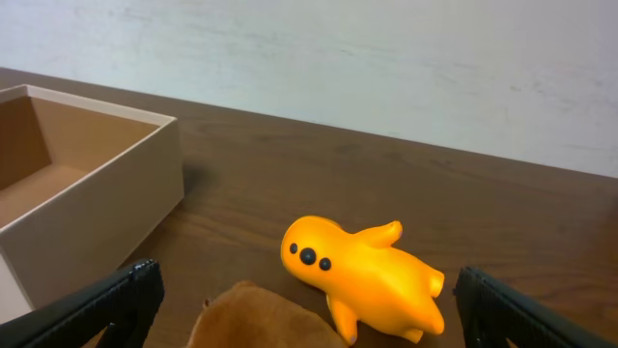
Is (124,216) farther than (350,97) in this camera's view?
No

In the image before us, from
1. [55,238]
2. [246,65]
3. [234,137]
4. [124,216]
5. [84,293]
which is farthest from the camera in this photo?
[246,65]

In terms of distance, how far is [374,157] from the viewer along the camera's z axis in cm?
53.3

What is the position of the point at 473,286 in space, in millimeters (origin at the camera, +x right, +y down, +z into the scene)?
(46, 31, 85)

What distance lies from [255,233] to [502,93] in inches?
19.30

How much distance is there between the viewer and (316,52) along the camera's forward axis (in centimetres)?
55.0

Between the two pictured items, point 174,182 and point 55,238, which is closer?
point 55,238

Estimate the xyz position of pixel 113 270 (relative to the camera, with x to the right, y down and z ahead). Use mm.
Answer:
(-175, 88, 281)

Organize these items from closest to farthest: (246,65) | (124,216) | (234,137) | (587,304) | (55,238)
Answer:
(55,238) → (124,216) → (587,304) → (234,137) → (246,65)

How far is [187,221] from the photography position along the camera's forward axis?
349 mm

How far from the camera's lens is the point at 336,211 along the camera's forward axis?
0.397m

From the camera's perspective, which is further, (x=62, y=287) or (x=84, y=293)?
(x=62, y=287)

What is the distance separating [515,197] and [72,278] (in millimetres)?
562

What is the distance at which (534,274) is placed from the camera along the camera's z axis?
34.9 cm

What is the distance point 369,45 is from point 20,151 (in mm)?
505

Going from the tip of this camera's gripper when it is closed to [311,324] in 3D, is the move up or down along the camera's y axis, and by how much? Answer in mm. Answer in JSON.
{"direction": "down", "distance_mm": 57}

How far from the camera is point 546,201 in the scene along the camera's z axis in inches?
19.21

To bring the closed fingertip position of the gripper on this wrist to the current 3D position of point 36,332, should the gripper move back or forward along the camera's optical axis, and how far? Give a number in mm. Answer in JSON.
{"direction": "back", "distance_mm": 37}

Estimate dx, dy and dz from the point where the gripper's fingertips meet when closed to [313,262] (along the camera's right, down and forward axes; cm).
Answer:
(0.6, 3.9, 16.3)

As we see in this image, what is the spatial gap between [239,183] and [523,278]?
35.3 centimetres

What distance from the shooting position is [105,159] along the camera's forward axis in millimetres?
380

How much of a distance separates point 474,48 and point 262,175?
404 millimetres

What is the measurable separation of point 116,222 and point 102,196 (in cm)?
3.4

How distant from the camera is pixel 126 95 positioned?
620mm

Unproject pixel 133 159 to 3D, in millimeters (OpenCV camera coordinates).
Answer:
(-149, -12, 269)

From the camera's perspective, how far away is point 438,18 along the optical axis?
19.56 inches

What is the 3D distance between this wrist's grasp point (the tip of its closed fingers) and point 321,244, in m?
0.170
